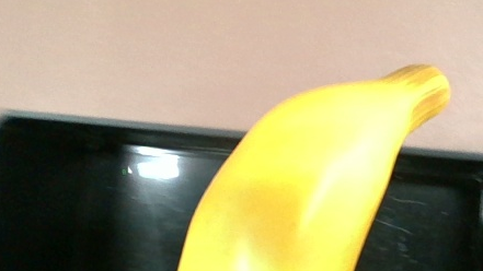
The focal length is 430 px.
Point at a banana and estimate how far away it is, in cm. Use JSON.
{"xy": [296, 204], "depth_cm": 10.4}
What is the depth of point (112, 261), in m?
0.327
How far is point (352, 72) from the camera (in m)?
0.320
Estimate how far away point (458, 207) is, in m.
0.307
